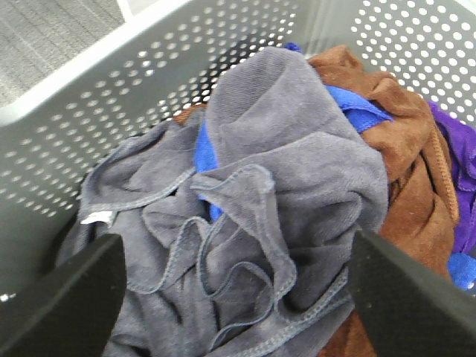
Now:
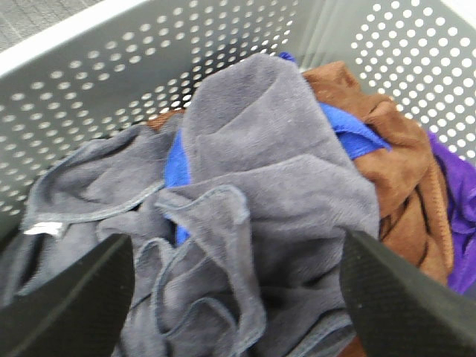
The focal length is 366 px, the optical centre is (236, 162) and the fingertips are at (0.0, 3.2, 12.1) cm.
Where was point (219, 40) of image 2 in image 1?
[231, 38]
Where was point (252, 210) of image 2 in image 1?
[275, 184]
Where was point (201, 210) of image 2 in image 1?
[231, 188]
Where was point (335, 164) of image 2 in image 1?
[344, 138]
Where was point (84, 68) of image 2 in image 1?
[121, 76]
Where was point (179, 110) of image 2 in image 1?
[199, 104]
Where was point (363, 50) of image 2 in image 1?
[362, 32]
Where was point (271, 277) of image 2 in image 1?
[297, 240]
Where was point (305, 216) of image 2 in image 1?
[322, 185]
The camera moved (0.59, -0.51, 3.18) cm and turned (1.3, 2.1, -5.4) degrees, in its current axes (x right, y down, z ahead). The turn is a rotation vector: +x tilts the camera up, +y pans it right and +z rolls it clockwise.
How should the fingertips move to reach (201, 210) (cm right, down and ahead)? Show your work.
Match in image 1: (231, 188)
Lens distortion: small
Without the rotation = (231, 188) rotated by (-1.3, -2.1, 5.4) degrees = (215, 195)
Disparity in y = 195 - 210 = -15 px
Pixels from centre = 195 - 162 = 33 px
Depth = (focal length × move down - pixels from centre × move ahead) / disparity = (366 × (-0.51) - 33 × 3.18) / (-15) = (-186.66 - 104.94) / (-15) = -291.6 / (-15) = 19.4 cm
Right of the camera = (x - centre x) × depth / focal length = (201 - 236) × 19.4 / 366 = -1.9 cm
Down from the camera = (y - centre y) × depth / focal length = (210 - 162) × 19.4 / 366 = 2.5 cm
Offset = (right, down, depth) - fingertips = (-1.9, 2.5, 19.4) - (0.0, 3.2, 12.1) = (-1.9, -0.7, 7.3) cm
Is that point where the fingertips would close? no
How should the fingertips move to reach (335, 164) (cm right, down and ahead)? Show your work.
Match in image 1: (344, 138)
Lens distortion: small
Without the rotation = (344, 138) rotated by (-1.3, -2.1, 5.4) degrees = (331, 156)
Disparity in y = 156 - 164 = -8 px, too small to triangulate
Depth by eye ≈ 21.4 cm
Right of the camera = (x - centre x) × depth / focal length = (335 - 236) × 21.4 / 366 = 5.8 cm
Down from the camera = (y - centre y) × depth / focal length = (164 - 162) × 21.4 / 366 = 0.1 cm
Offset = (right, down, depth) - fingertips = (5.8, 0.1, 21.4) - (0.0, 3.2, 12.1) = (5.8, -3.1, 9.3) cm
Is that point where the fingertips would close? no
